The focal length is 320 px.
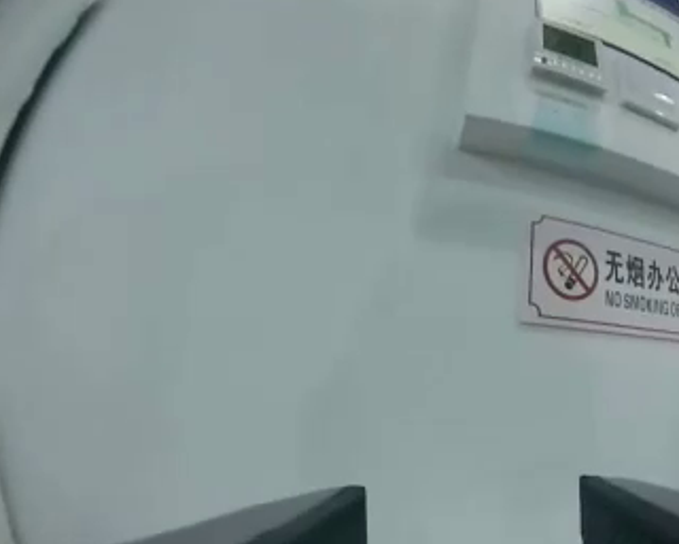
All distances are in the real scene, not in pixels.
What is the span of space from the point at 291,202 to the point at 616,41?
0.436 metres

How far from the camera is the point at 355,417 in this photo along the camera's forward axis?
25.6 cm

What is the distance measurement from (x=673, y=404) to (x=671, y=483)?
96 millimetres

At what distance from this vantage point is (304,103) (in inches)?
13.37

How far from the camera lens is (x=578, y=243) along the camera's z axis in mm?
262

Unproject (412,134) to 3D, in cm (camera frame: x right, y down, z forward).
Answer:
(6.6, -14.0, 31.5)

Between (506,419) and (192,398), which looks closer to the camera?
(506,419)

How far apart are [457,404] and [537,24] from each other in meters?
0.417

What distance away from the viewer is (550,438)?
0.220 m

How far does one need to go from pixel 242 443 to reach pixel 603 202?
0.430 metres

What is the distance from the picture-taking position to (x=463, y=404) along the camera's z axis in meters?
0.243

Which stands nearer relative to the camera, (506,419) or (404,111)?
(506,419)

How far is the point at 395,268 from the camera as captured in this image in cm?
28.2

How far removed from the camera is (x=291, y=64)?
0.357m

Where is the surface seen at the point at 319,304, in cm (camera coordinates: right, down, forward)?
(-1.8, 2.8, 28.4)

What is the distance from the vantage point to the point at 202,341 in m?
0.291

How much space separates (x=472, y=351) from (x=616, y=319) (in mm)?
162

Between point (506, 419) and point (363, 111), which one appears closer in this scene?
point (506, 419)

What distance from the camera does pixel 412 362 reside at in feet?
0.852

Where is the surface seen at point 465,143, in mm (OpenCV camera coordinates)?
(116, -132, 296)

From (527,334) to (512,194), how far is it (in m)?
0.143
